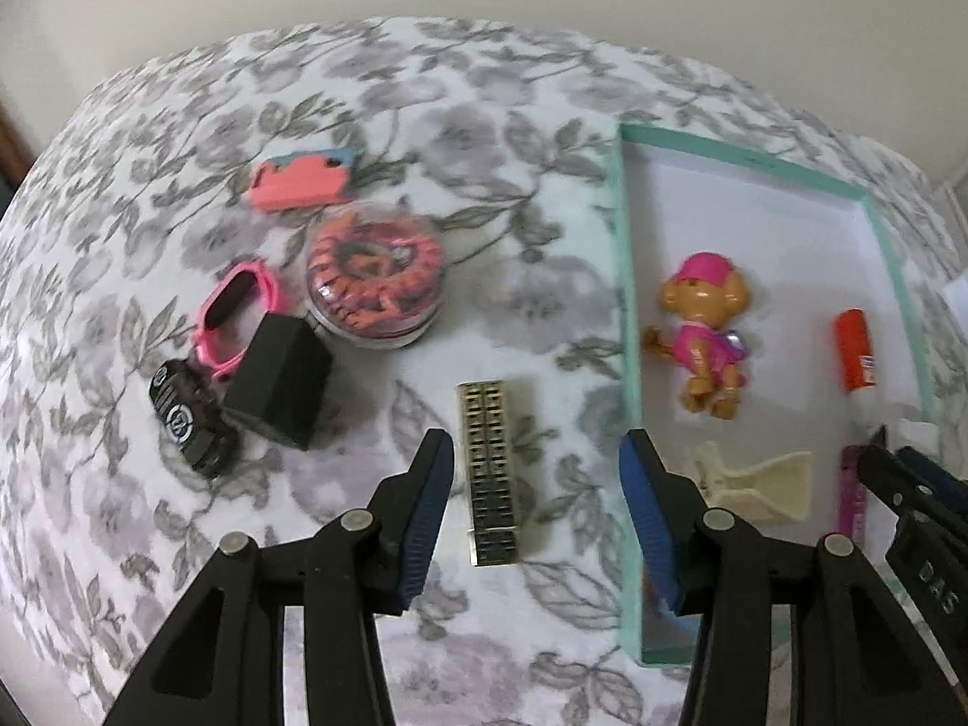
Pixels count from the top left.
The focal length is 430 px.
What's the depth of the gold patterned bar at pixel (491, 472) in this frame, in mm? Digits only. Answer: 172
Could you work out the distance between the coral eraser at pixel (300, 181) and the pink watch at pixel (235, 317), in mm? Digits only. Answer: 90
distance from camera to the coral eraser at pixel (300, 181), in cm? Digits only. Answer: 21.7
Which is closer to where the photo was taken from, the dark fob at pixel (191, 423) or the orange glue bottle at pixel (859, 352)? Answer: dark fob
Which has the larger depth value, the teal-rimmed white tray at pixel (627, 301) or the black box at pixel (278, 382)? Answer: teal-rimmed white tray
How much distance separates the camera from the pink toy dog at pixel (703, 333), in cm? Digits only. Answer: 19.0
